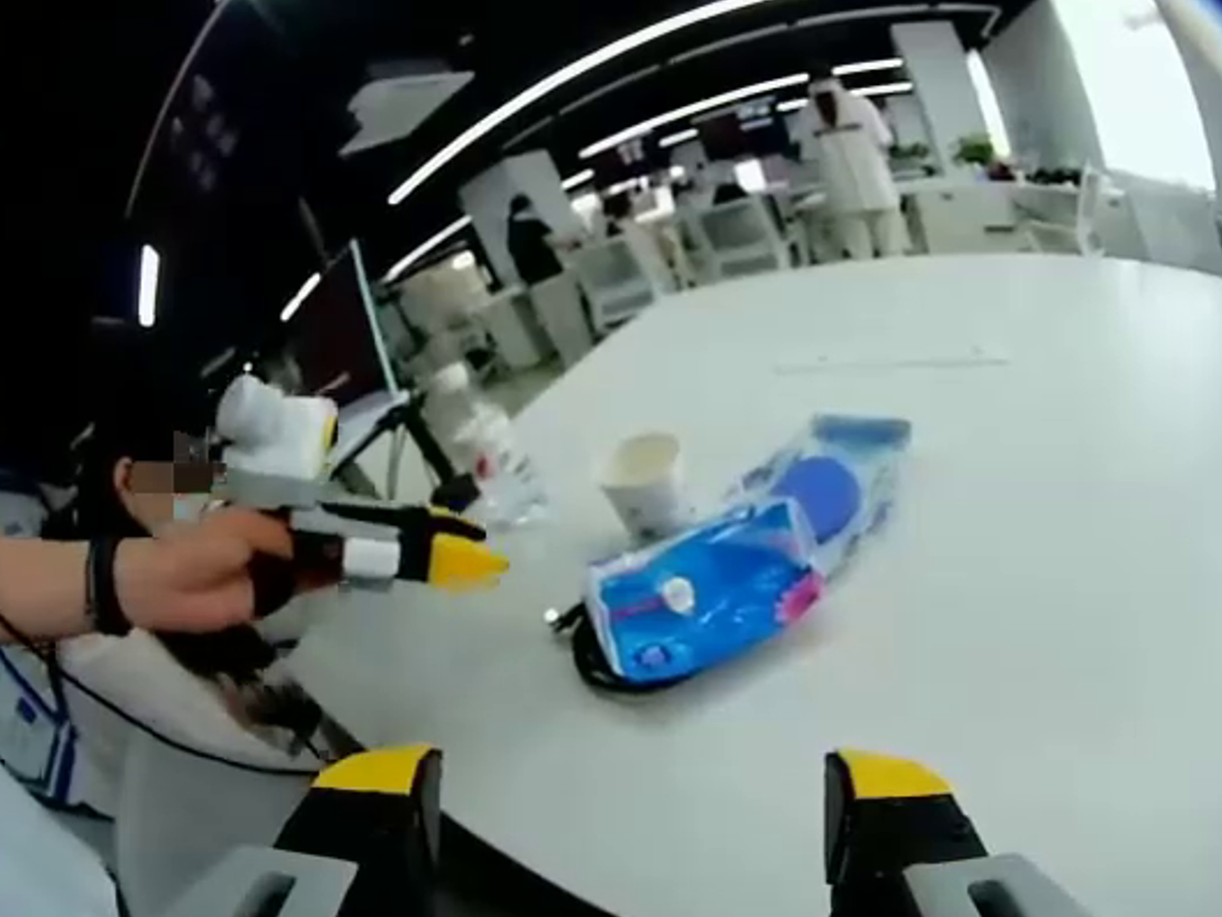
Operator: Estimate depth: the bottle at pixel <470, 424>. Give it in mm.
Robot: 443 mm.
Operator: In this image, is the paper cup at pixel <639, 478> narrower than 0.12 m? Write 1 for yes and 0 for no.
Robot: 1
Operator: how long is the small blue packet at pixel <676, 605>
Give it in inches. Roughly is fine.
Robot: 5 in.
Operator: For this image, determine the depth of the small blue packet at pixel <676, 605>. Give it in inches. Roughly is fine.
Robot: 11 in.
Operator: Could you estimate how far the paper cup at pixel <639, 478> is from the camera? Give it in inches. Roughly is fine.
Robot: 14 in.
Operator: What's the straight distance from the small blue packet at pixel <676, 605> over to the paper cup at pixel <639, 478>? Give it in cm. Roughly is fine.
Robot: 11 cm.
